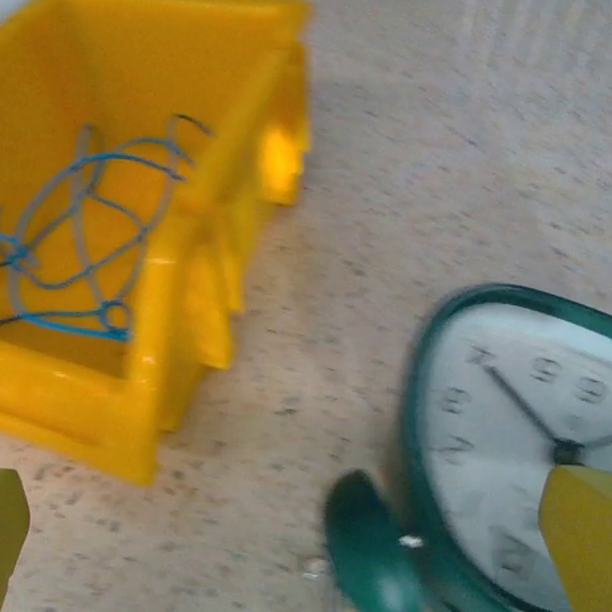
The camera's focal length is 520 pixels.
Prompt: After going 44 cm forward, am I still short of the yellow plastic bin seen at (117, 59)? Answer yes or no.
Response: no

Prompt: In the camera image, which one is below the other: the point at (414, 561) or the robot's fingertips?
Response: The point at (414, 561) appears below the robot's fingertips in the camera image.

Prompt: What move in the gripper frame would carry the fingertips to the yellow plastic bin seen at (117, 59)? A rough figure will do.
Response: You'd move 0.07 m to the left, 0.07 m up and 0.19 m forward.

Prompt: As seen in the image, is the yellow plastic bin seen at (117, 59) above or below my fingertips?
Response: The yellow plastic bin seen at (117, 59) appears above the fingertips in the image.

